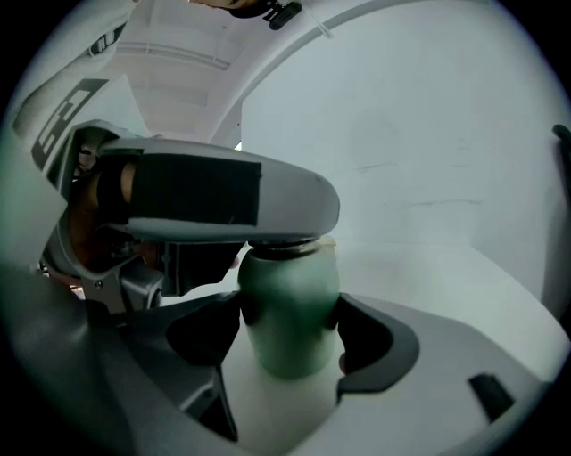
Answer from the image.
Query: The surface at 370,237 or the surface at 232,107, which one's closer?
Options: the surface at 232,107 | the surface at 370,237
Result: the surface at 370,237
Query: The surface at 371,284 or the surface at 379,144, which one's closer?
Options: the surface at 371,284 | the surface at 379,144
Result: the surface at 371,284
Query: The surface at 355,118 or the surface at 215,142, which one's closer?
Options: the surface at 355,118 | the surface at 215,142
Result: the surface at 355,118
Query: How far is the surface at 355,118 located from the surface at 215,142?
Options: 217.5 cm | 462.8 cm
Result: 217.5 cm
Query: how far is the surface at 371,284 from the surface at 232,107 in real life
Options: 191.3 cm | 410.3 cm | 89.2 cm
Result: 191.3 cm
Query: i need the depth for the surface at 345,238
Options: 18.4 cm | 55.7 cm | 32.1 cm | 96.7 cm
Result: 55.7 cm
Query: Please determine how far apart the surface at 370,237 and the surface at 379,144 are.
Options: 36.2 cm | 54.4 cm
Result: 36.2 cm
